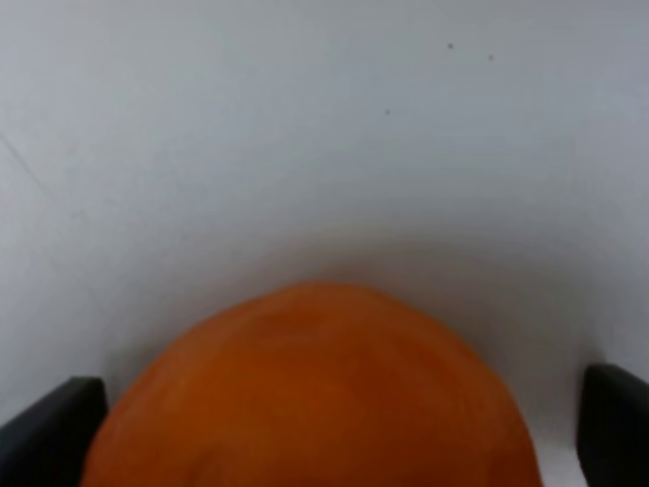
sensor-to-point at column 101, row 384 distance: 0.116m.
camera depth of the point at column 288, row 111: 0.112m.
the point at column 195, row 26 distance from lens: 0.110m.
